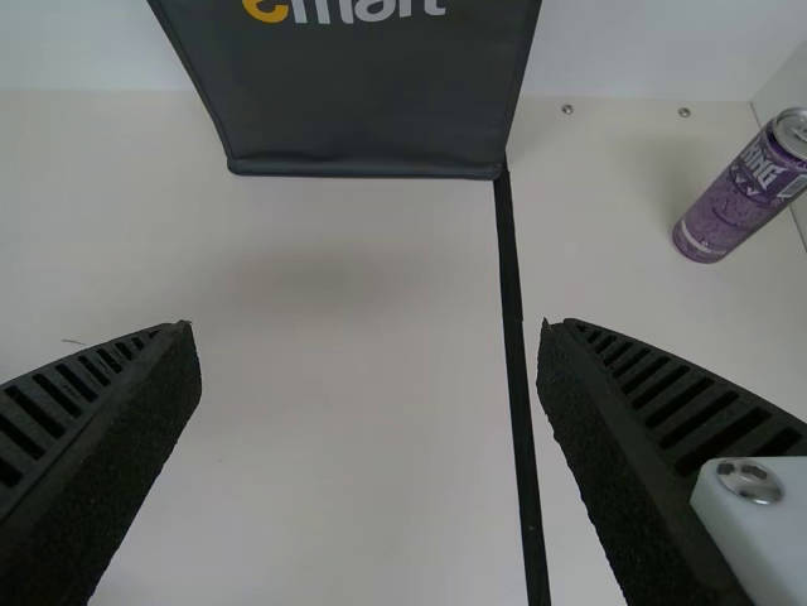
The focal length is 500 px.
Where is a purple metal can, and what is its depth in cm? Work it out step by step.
Pixel: (738, 202)
Endpoints: (727, 165), (779, 212)
Apparent size = √((779 − 727)² + (212 − 165)²) = 70 px
Actual size ≈ 5.7 cm
Depth = focal length × actual size / apparent size = 500 × 5.7 / 70 = 40.7 cm
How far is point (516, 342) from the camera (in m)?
0.462
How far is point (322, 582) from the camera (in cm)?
37.7
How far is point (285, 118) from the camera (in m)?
0.477
